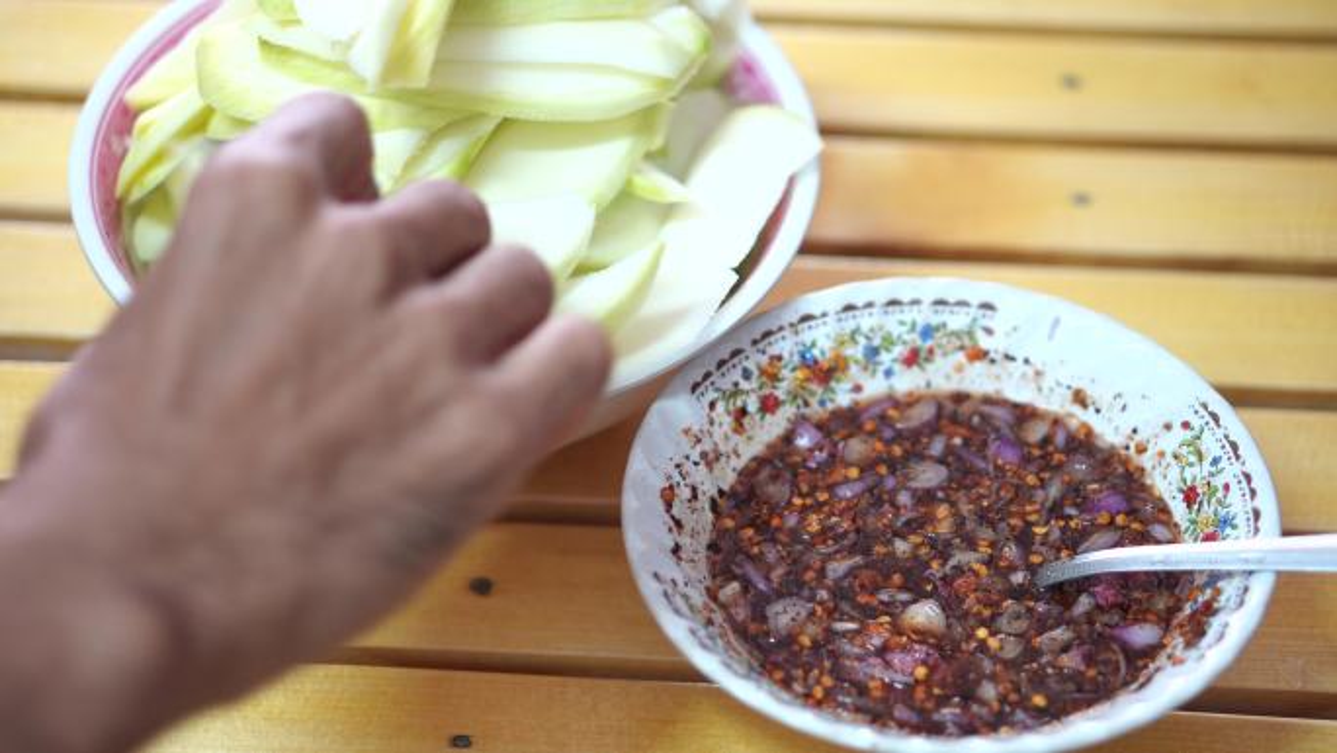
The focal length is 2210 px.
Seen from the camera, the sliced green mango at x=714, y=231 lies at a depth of 60.1 cm.
